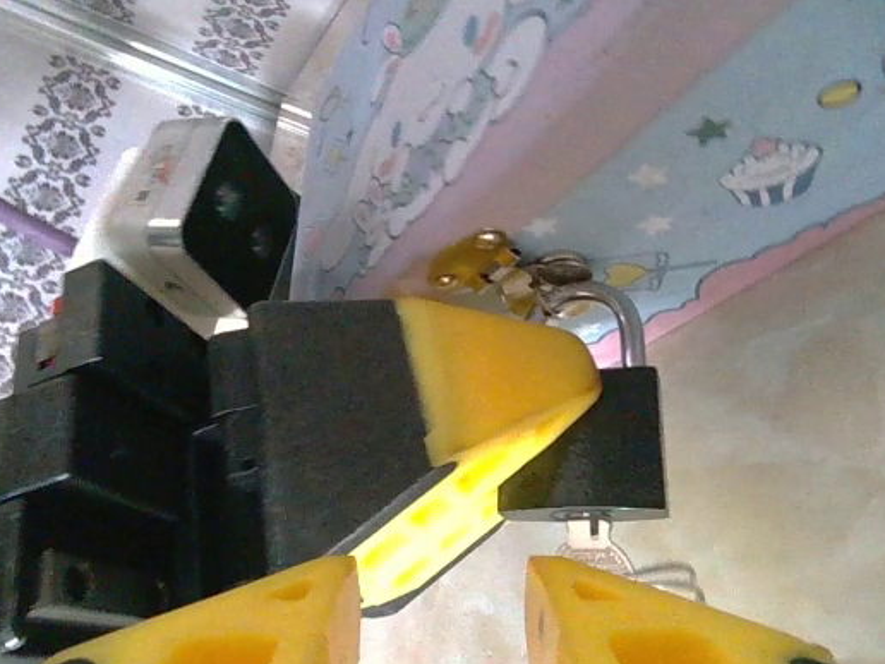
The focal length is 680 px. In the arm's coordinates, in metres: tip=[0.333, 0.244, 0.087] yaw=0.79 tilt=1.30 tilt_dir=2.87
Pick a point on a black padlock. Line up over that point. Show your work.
Black padlock: pixel (597, 453)
Going straight down, the gripper lands at: (800, 628)
Offset right in the image ≈ -0.004 m
Offset up in the image ≈ 0.028 m
Image right, in the arm's axes = (cos(yaw), sin(yaw)) = (cos(0.79), sin(0.79)) = (0.704, 0.710)
Image up, in the arm's axes = (-sin(yaw), cos(yaw)) = (-0.710, 0.704)
Move = offset right × image right + offset up × image up = -0.004 × (0.704, 0.710) + 0.028 × (-0.710, 0.704) = (-0.023, 0.017) m
New position = tip + move = (0.333, 0.244) + (-0.023, 0.017) = (0.310, 0.261) m
Distance to move = √((-0.023)² + 0.017²) = 0.029 m
Already lined up (within 0.02 m)? 0.029 ≥ 0.02, so no
